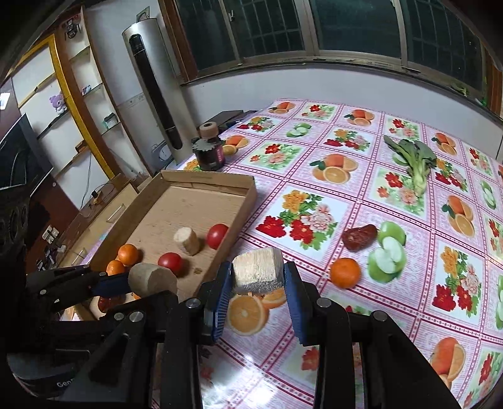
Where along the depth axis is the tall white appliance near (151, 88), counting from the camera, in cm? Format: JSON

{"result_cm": 127.4}

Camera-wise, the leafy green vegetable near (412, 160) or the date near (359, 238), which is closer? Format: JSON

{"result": "date"}

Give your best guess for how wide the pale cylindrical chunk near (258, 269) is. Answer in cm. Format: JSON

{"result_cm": 2.9}

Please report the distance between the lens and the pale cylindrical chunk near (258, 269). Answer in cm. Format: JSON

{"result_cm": 10.6}

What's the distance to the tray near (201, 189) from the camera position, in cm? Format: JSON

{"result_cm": 33.2}

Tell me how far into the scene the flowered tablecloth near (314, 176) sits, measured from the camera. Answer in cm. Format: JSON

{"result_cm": 30.2}

